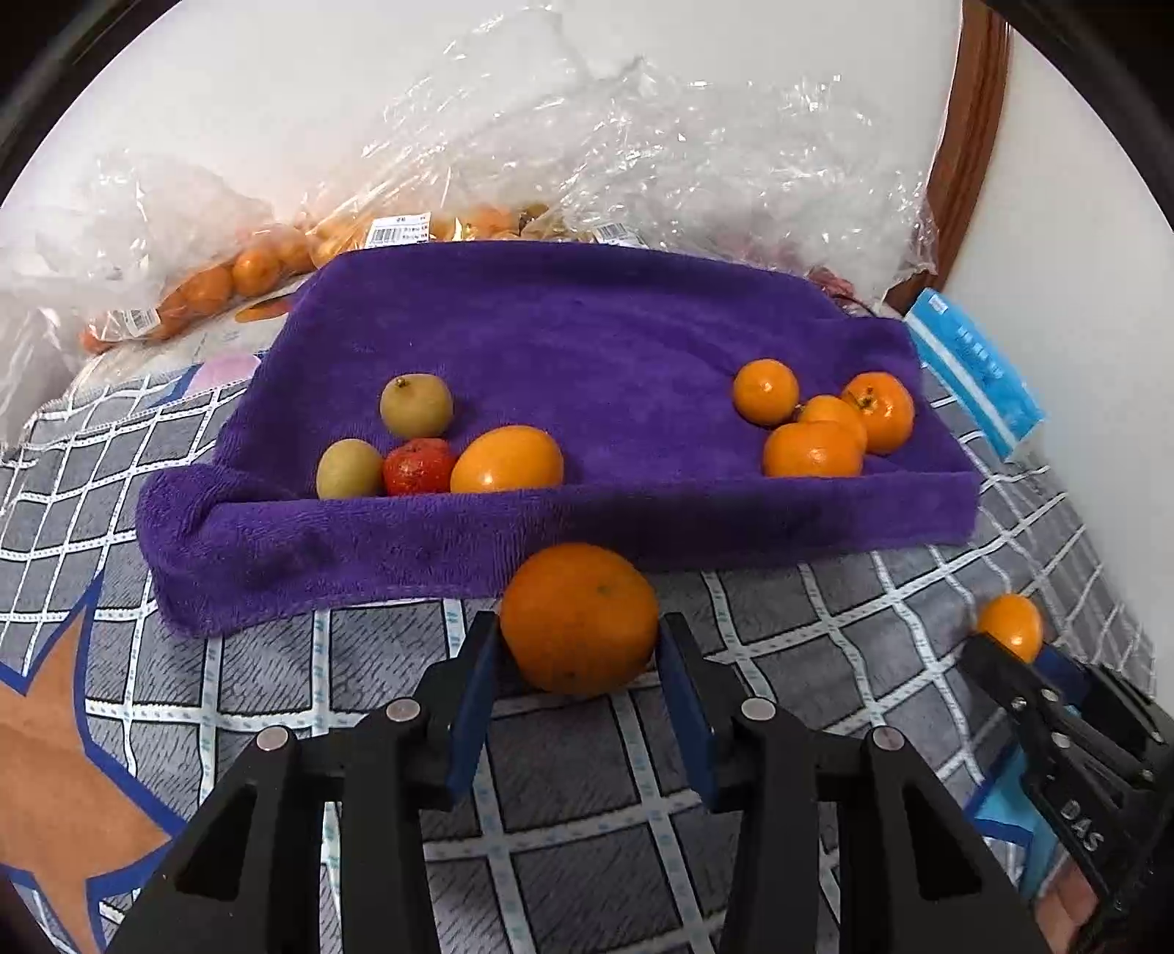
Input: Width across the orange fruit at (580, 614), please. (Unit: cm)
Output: 3.9
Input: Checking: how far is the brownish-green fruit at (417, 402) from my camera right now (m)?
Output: 0.149
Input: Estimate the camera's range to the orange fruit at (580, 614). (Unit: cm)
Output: 10.1
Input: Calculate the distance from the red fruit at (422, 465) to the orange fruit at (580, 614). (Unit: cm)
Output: 6.9
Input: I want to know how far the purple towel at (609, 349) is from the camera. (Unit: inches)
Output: 8.9
